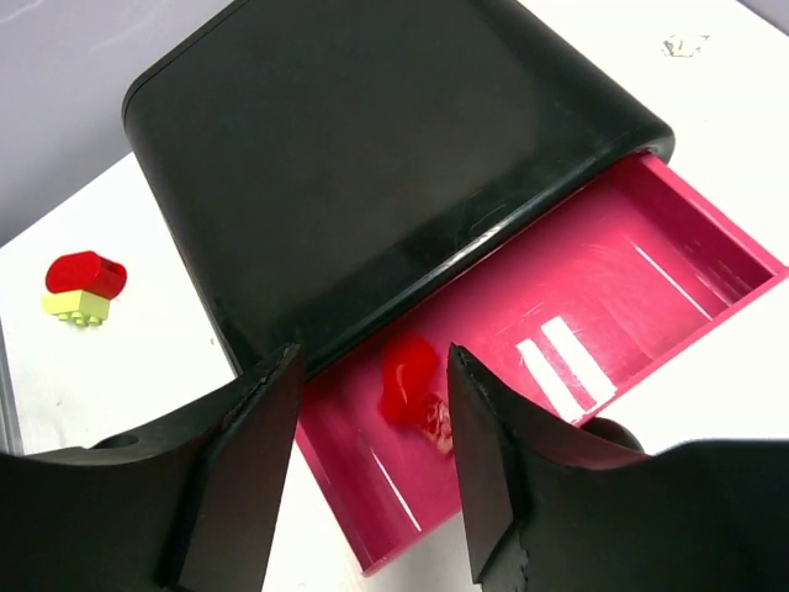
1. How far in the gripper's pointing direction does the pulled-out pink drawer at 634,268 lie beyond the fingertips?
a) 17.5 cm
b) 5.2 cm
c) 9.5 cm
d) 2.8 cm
b) 5.2 cm
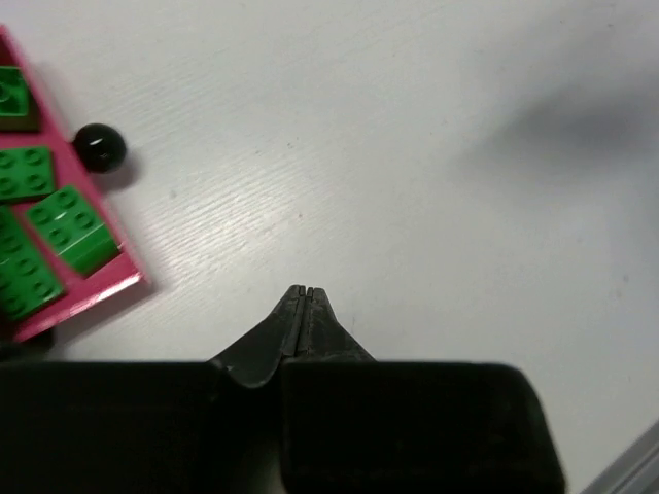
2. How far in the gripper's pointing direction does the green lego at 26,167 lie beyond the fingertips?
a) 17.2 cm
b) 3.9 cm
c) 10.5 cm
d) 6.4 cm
c) 10.5 cm
